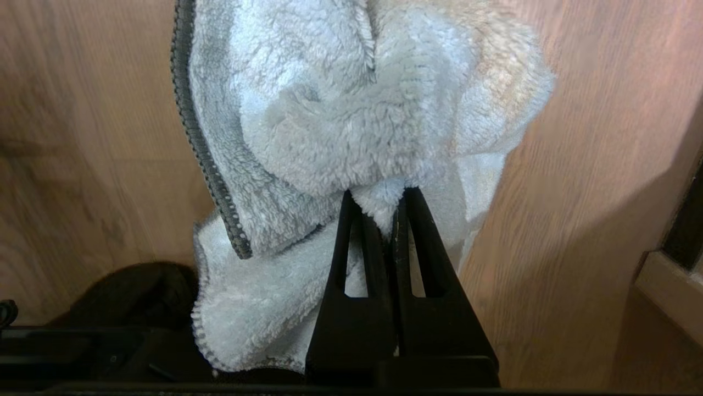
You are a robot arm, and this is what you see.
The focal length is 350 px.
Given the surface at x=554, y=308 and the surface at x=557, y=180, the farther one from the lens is the surface at x=554, y=308.
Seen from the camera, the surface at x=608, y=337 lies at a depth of 0.563m.
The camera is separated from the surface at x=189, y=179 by 0.470m.
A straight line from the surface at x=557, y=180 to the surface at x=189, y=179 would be 0.483m long.
